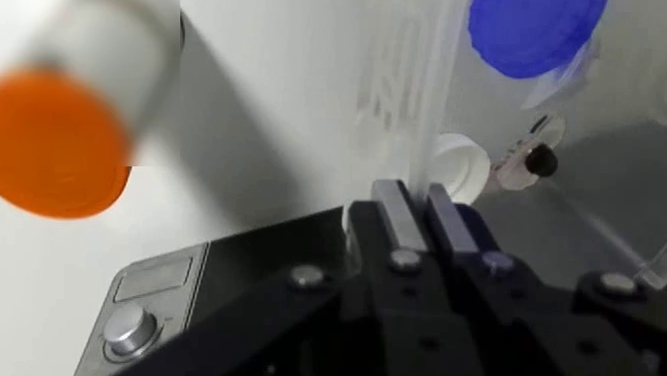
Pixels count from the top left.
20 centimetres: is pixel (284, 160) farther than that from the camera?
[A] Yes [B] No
A
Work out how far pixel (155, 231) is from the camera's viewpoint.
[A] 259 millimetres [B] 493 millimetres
B
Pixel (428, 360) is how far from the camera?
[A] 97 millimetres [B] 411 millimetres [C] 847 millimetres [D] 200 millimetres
A
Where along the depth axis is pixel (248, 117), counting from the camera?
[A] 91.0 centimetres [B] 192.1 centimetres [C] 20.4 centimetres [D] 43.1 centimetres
D
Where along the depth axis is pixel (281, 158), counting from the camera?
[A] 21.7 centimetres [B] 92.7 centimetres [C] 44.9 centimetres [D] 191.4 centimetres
C
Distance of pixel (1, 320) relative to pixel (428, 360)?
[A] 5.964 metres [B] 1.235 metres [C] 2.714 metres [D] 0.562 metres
D
